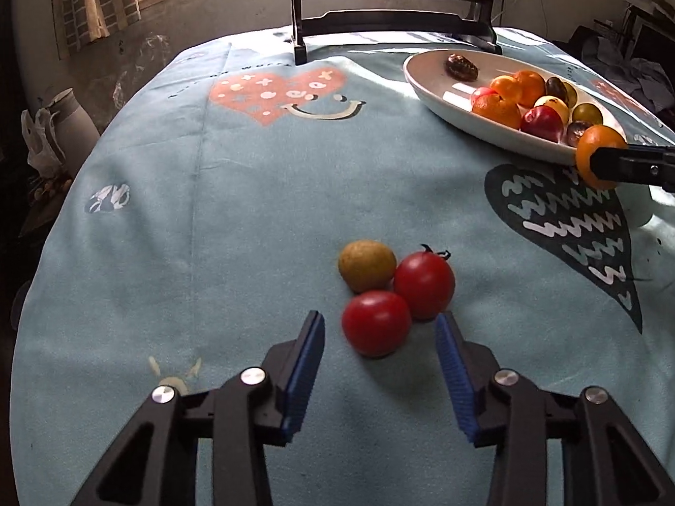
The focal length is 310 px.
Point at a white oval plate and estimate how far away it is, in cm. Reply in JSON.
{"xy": [448, 104], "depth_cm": 22.7}
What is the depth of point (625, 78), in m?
0.795
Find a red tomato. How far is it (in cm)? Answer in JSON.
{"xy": [377, 320], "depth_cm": 12.4}
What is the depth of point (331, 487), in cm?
9.3
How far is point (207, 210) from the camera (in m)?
0.181
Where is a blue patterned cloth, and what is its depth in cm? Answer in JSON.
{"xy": [202, 228], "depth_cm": 17.2}
